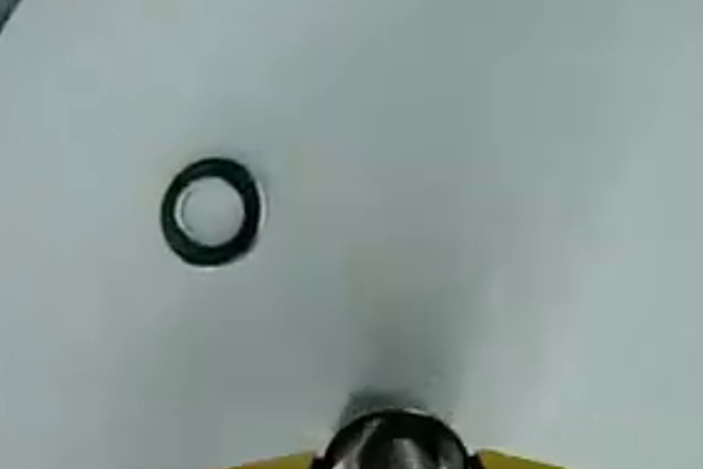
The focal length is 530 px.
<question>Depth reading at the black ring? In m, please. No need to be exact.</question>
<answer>~0.17 m</answer>
